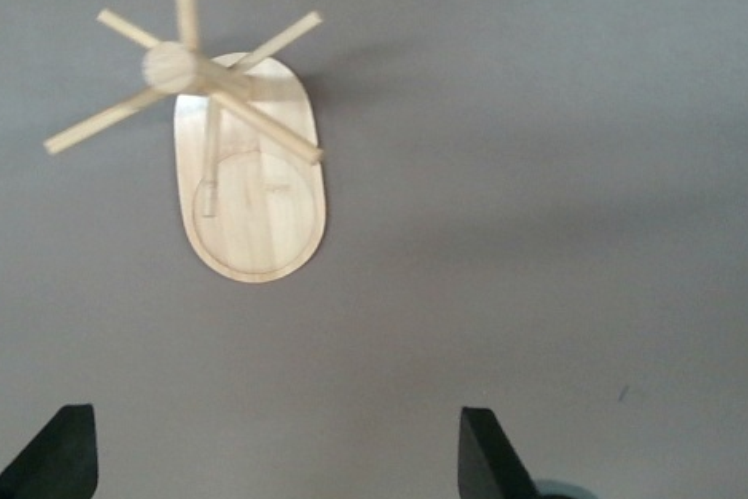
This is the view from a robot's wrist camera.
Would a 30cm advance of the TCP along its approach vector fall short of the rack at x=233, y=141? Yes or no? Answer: Yes
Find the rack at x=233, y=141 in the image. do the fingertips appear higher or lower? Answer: Lower
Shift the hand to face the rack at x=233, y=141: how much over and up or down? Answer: Left by 6.8cm, then up by 9.1cm
